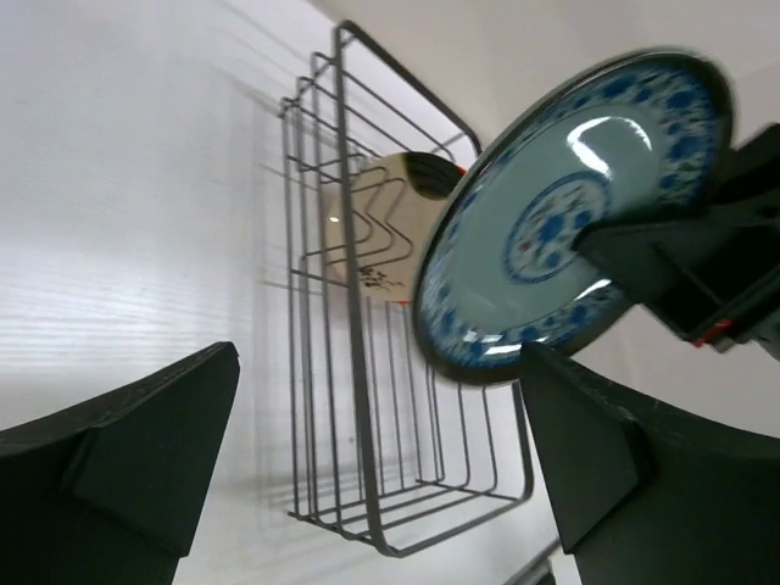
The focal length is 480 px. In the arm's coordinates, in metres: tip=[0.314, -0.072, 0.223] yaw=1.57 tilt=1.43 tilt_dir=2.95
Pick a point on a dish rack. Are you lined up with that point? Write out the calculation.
Dish rack: at (402, 466)
Spot straight below the gripper: (90, 429)
Offset right in the image ≈ 0.299 m
Offset up in the image ≈ 0.005 m, after correcting for the viewing angle (in raw pixels, the point is below the landing spot)
Image right, in the arm's axes = (cos(yaw), sin(yaw)) = (cos(1.57), sin(1.57)) = (0.001, 1.000)
Image up, in the arm's axes = (-sin(yaw), cos(yaw)) = (-1.000, 0.001)
Move = offset right · image right + offset up · image up = 0.299 · (0.001, 1.000) + 0.005 · (-1.000, 0.001) = (-0.005, 0.299) m
Goal = tip + move = (0.314, -0.072) + (-0.005, 0.299) = (0.309, 0.227) m
Distance to move = √((-0.005)² + 0.299²) = 0.299 m
Lined up (within 0.02 m)? 0.299 ≥ 0.02, so no
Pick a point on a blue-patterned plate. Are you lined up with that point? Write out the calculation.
Blue-patterned plate: at (631, 139)
Spot straight below the gripper: (90, 429)
Offset right in the image ≈ 0.050 m
Offset up in the image ≈ 0.078 m
Image right, in the arm's axes = (cos(yaw), sin(yaw)) = (cos(1.57), sin(1.57)) = (0.001, 1.000)
Image up, in the arm's axes = (-sin(yaw), cos(yaw)) = (-1.000, 0.001)
Move = offset right · image right + offset up · image up = 0.050 · (0.001, 1.000) + 0.078 · (-1.000, 0.001) = (-0.078, 0.050) m
Goal = tip + move = (0.314, -0.072) + (-0.078, 0.050) = (0.236, -0.022) m
Distance to move = √((-0.078)² + 0.050²) = 0.093 m
Lined up (within 0.02 m)? 0.093 ≥ 0.02, so no
